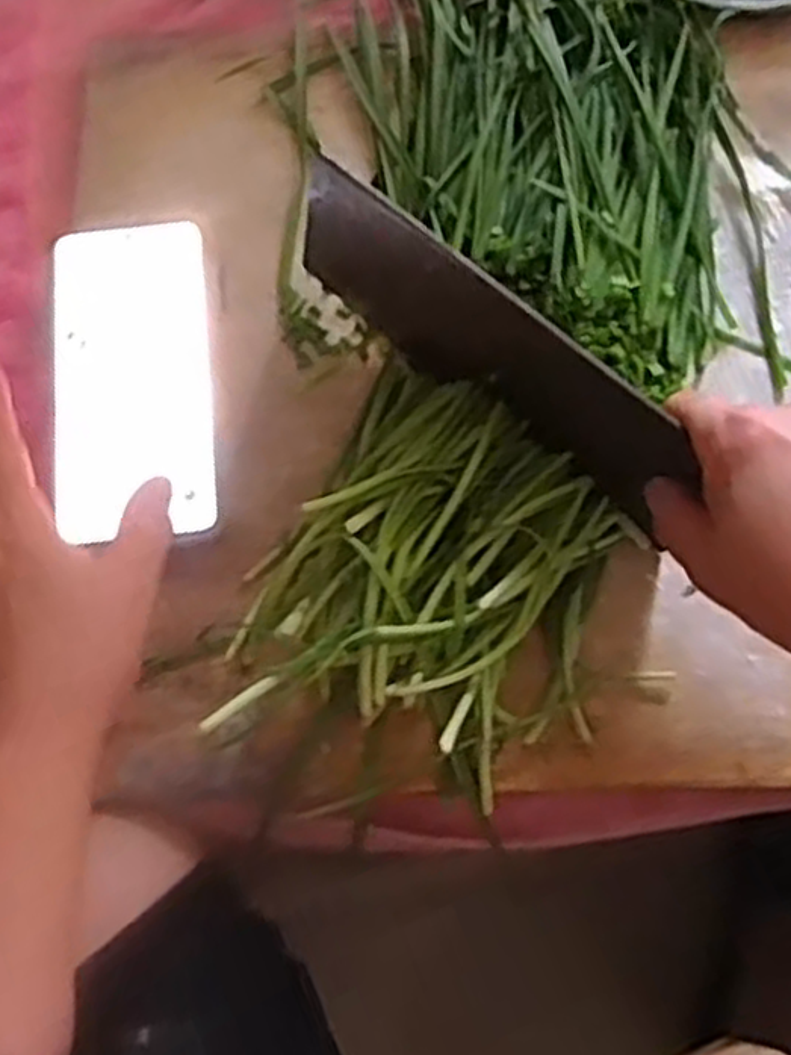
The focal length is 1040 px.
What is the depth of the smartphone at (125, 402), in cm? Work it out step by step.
Edge pixels: (106, 228), (115, 537)
True size across the line of sight ≈ 14.0 cm
Apparent size = √((115 - 106)² + (537 - 228)²) = 309 px
Distance from the camera = focal length · true size / apparent size = 1040 · 14.0 / 309 = 47.1 cm
